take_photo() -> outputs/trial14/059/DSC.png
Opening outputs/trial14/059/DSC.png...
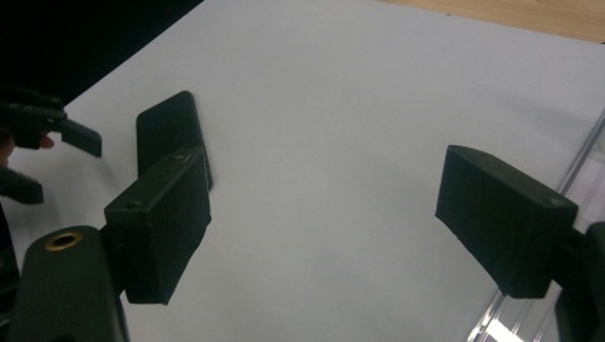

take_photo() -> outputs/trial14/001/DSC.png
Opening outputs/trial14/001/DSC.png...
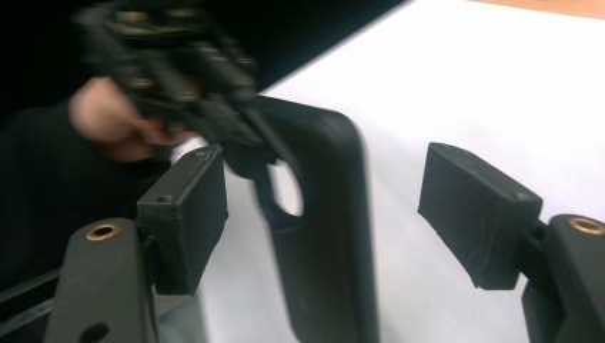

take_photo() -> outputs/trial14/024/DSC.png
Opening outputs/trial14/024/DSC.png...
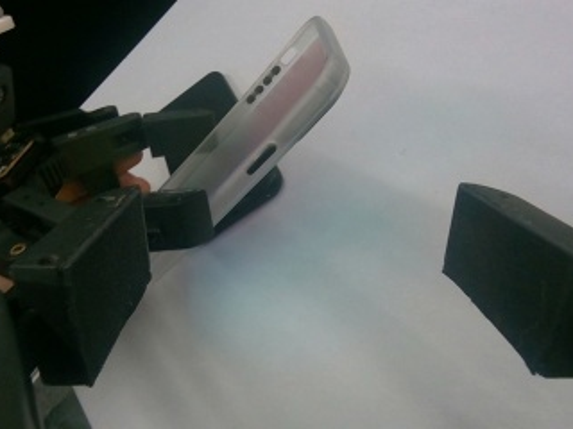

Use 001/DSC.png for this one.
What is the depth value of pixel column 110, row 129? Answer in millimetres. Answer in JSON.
{"value_mm": 226}
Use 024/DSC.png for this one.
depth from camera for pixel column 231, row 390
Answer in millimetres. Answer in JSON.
{"value_mm": 205}
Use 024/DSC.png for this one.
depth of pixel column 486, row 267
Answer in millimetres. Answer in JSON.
{"value_mm": 86}
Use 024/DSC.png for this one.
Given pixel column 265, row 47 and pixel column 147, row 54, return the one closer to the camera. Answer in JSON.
{"value": "pixel column 265, row 47"}
